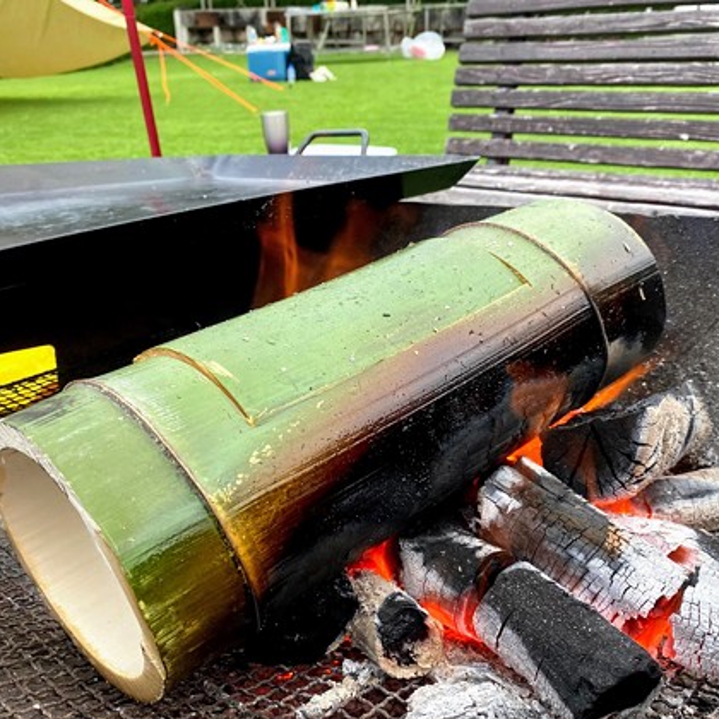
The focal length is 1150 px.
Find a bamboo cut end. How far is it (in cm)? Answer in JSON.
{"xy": [72, 562], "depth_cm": 49.4}
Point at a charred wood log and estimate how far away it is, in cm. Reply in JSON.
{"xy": [641, 558], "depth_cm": 48.0}
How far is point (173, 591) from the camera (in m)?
0.412
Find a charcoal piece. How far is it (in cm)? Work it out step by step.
Pixel: (528, 625)
Opposite edges: (404, 540), (641, 704)
Apparent span = sqrt((641 - 404)^2 + (704 - 540)^2) = 288 px
True span ≈ 11.3 cm
Depth = focal length * true span / apparent span = 1150 * 11.3 / 288 = 45.1 cm
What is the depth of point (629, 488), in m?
0.551
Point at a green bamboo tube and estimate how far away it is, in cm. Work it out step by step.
Pixel: (307, 432)
Opposite edges: (35, 576), (646, 252)
Apparent span = sqrt((646 - 35)^2 + (576 - 252)^2) = 692 px
True span ≈ 27.6 cm
Depth = focal length * true span / apparent span = 1150 * 27.6 / 692 = 45.9 cm
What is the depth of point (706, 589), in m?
0.472
